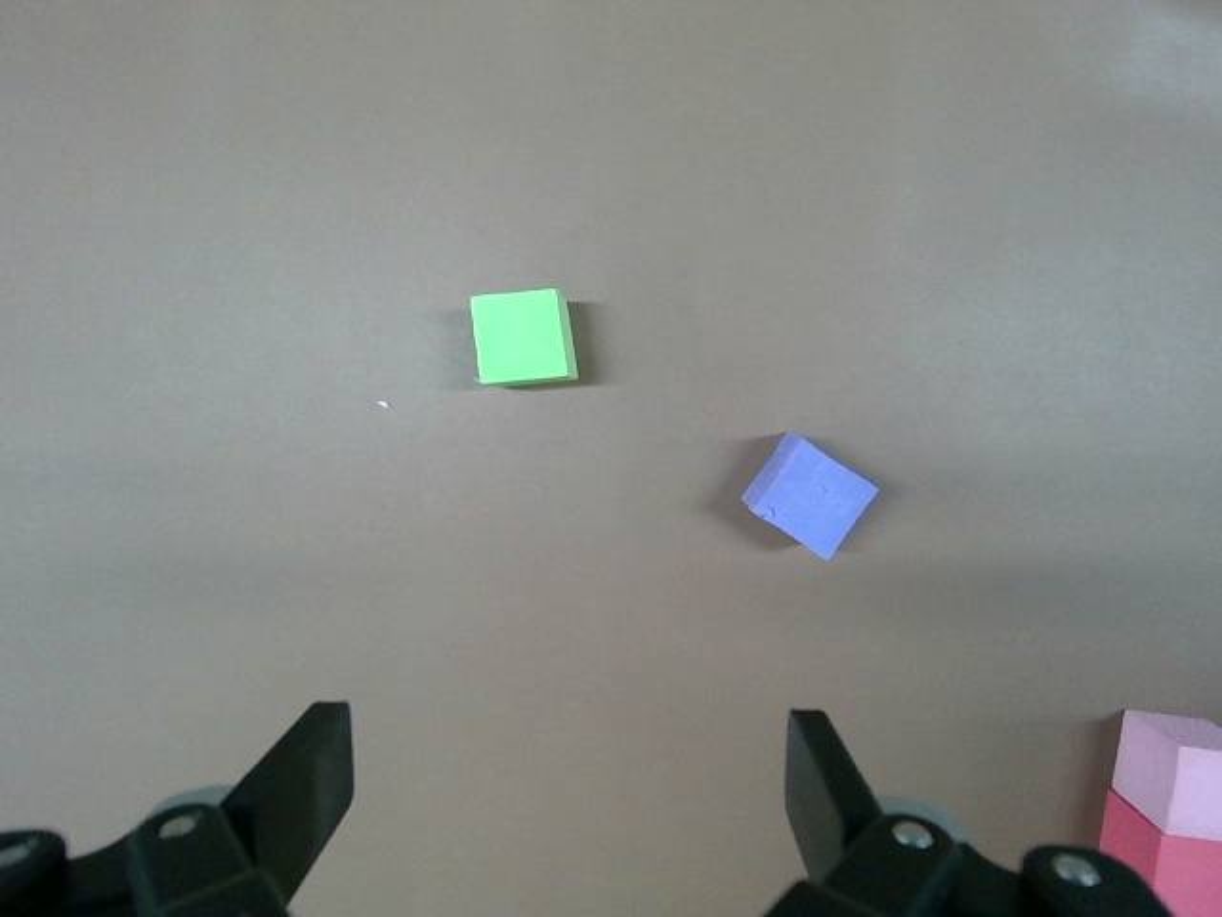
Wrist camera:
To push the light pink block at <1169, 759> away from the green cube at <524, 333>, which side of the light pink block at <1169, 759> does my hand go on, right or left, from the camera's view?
Left.
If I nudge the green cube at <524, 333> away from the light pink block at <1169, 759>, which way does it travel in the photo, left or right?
Left.
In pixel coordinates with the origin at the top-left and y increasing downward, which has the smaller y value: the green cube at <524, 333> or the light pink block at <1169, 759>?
The green cube.
